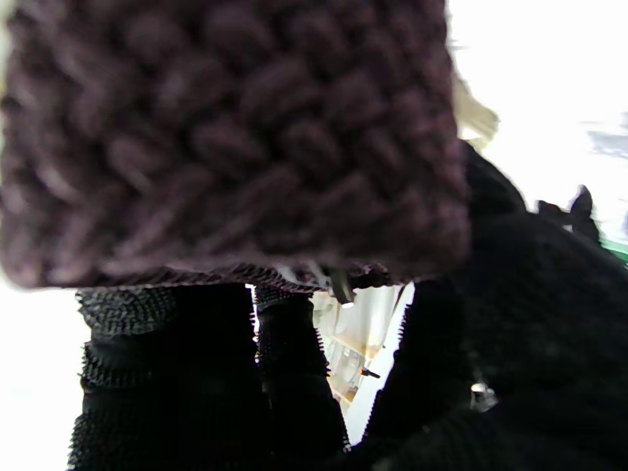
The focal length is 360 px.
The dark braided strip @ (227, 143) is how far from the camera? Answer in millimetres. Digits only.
55

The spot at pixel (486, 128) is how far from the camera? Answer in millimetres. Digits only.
432

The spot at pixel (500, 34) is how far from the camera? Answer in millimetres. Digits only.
303

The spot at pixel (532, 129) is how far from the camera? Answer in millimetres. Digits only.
443

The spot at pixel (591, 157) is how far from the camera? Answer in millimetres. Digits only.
457

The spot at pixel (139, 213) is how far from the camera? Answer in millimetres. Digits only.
54

